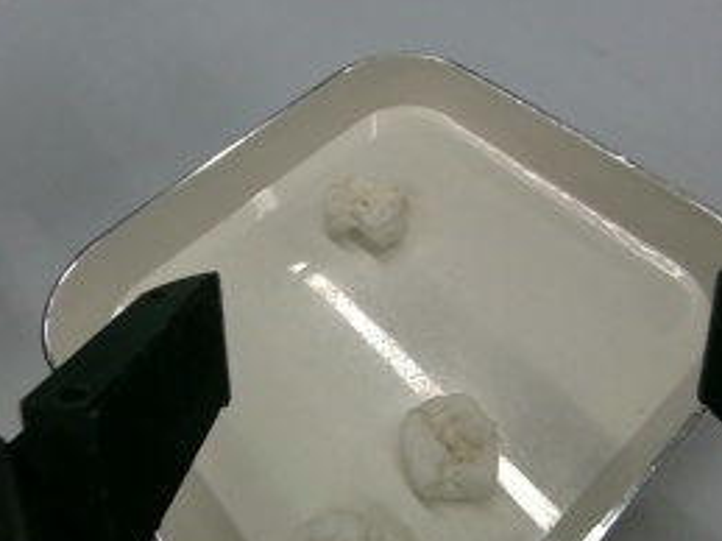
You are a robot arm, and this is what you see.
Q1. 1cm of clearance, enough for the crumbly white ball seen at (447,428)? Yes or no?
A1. No.

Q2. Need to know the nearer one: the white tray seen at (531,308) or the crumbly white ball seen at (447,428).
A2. The crumbly white ball.

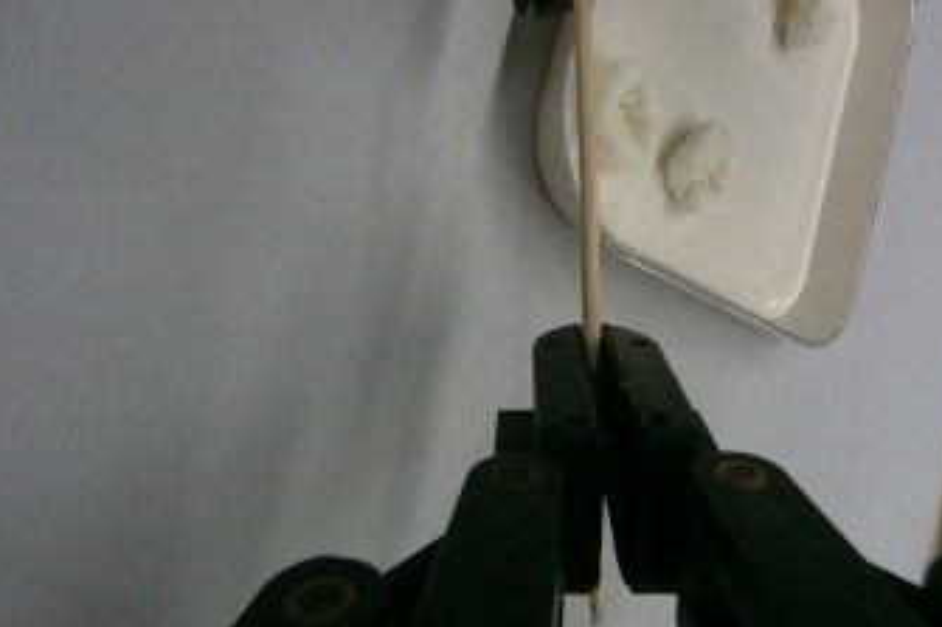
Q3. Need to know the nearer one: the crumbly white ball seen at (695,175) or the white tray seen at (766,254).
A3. The crumbly white ball.

